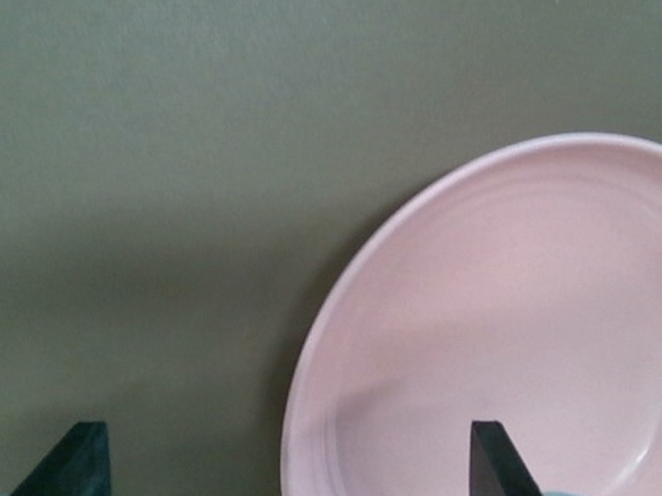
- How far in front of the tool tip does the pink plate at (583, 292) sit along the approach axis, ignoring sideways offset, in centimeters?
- Around 6.3 cm to go.
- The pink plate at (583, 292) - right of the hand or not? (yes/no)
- yes
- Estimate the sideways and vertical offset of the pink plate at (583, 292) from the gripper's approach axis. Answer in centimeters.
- Go 10.4 cm to the right and 2.4 cm up.
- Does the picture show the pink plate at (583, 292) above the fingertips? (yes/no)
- Yes.
